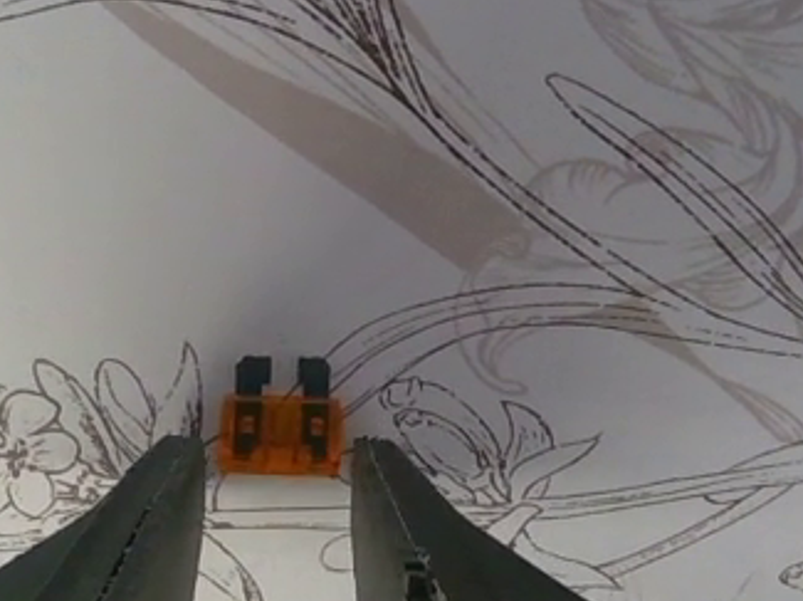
What distance is the small orange fuse at pixel (273, 434) from the camera at? No need to be exact. Answer: 0.15 meters
